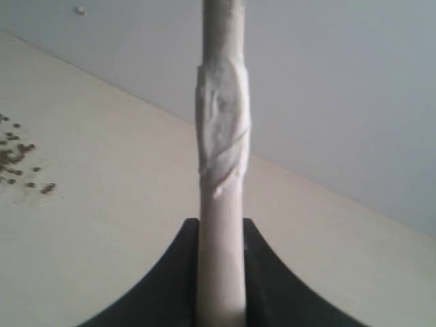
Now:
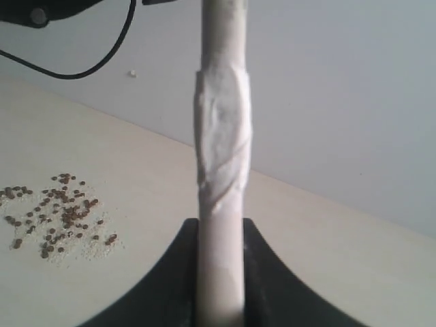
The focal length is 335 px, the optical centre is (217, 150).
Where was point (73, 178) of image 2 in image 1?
[7, 119]
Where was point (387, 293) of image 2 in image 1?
[323, 253]
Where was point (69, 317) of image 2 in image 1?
out of view
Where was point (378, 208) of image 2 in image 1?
[322, 175]
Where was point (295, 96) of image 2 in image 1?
[256, 56]
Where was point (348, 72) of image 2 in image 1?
[311, 36]
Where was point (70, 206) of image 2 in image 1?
[2, 149]
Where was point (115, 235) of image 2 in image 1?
[53, 184]
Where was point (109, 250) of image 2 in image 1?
[45, 199]
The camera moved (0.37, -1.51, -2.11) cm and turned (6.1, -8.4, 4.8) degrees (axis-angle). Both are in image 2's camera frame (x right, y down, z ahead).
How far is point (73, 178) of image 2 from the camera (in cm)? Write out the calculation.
In image 1: (7, 119)
Lens distortion: small
With the camera's turn undone = (7, 119) rotated by (-6.1, 8.4, -4.8) degrees = (70, 170)
Shift in y = 170 - 178 = -8 px, too small to triangulate
Estimated depth ~ 62.9 cm
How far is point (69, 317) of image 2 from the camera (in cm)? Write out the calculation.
In image 1: out of view, so can't triangulate
Estimated depth ~ 40.1 cm
